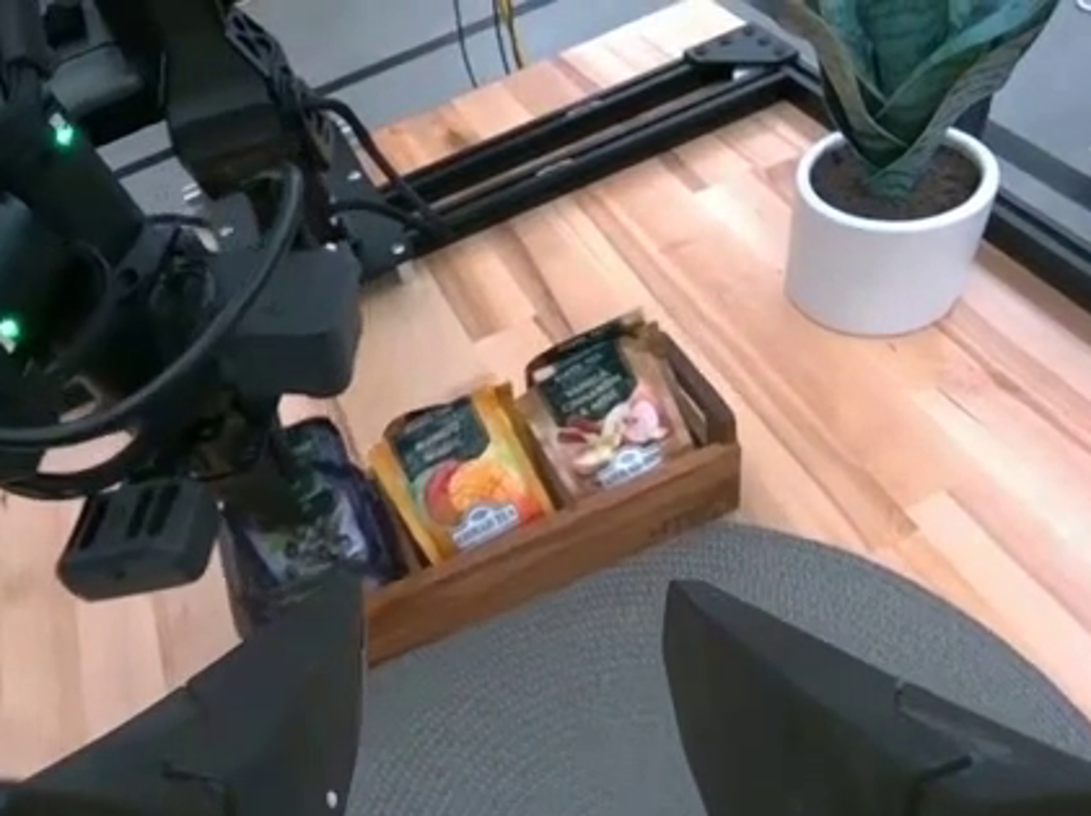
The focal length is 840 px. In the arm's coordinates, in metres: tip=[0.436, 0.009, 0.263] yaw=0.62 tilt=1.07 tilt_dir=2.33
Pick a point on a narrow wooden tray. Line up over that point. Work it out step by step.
Narrow wooden tray: pixel (465, 591)
Going straight down, the gripper lands: below the image
Gap right in the image ≈ -0.063 m
Gap up in the image ≈ 0.154 m
Image right, in the arm's axes = (cos(yaw), sin(yaw)) = (cos(0.62), sin(0.62)) = (0.814, 0.581)
Image up, in the arm's axes = (-sin(yaw), cos(yaw)) = (-0.581, 0.814)
Move = gap right * image right + gap up * image up = -0.063 * (0.814, 0.581) + 0.154 * (-0.581, 0.814) = (-0.141, 0.089) m
Goal = tip + move = (0.436, 0.009) + (-0.141, 0.089) = (0.295, 0.098) m
Distance to move = sqrt((-0.141)^2 + 0.089^2) = 0.167 m
Lined up before moving (within 0.02 m)? 0.167 >= 0.02, so no
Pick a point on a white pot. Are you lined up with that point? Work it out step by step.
White pot: pixel (874, 270)
Going straight down, the gripper lands: below the image
Gap right in the image ≈ 0.162 m
Gap up in the image ≈ 0.302 m
Image right, in the arm's axes = (cos(yaw), sin(yaw)) = (cos(0.62), sin(0.62)) = (0.814, 0.581)
Image up, in the arm's axes = (-sin(yaw), cos(yaw)) = (-0.581, 0.814)
Move = gap right * image right + gap up * image up = 0.162 * (0.814, 0.581) + 0.302 * (-0.581, 0.814) = (-0.044, 0.340) m
Goal = tip + move = (0.436, 0.009) + (-0.044, 0.340) = (0.392, 0.349) m
Distance to move = sqrt((-0.044)^2 + 0.340^2) = 0.343 m
Lined up (within 0.02 m)? 0.343 >= 0.02, so no
